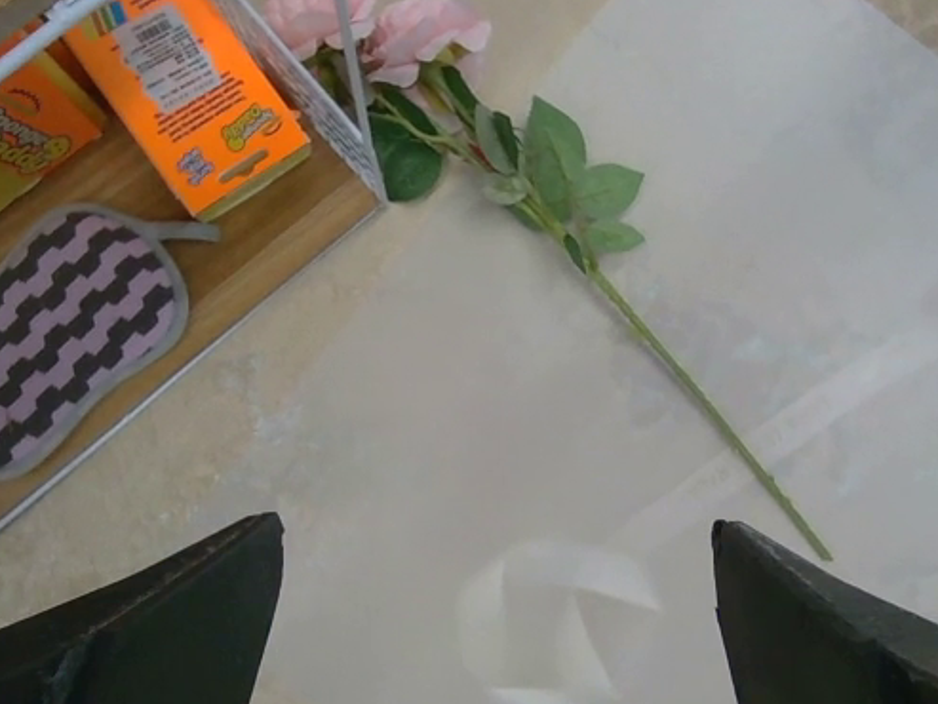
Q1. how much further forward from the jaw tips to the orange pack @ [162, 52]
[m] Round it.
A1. 0.30 m.

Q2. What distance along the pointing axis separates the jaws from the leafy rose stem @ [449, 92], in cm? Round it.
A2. 34 cm.

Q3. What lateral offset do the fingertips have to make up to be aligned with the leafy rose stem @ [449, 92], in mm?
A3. 38 mm left.

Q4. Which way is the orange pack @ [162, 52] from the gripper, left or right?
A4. Left.

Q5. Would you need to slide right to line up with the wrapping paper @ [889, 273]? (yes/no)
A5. Yes.

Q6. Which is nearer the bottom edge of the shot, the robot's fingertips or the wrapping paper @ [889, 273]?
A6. The robot's fingertips.

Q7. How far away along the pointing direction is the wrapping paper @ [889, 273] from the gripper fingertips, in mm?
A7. 299 mm.

